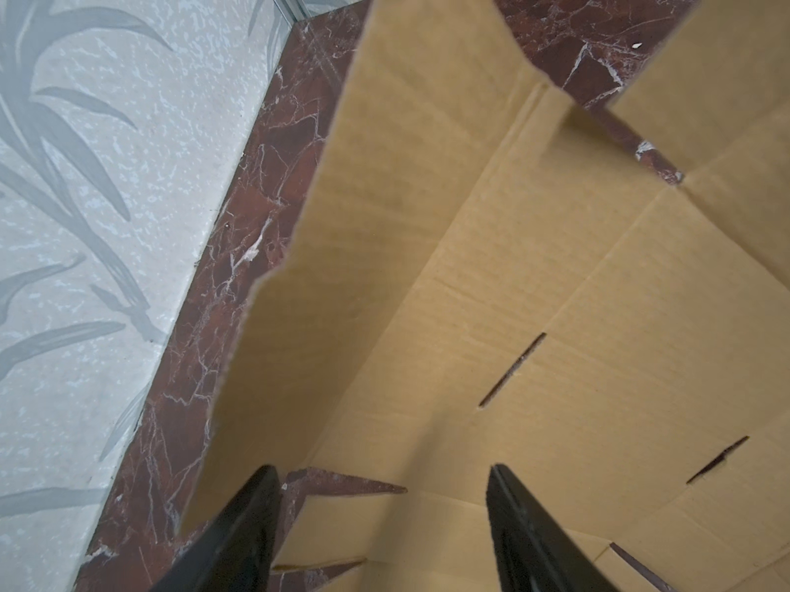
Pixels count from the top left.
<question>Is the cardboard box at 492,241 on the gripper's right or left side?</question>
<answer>right</answer>
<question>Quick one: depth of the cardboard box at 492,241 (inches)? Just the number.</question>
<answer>4.3</answer>
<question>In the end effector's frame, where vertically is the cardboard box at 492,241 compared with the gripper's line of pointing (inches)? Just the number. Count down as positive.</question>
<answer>-2.1</answer>
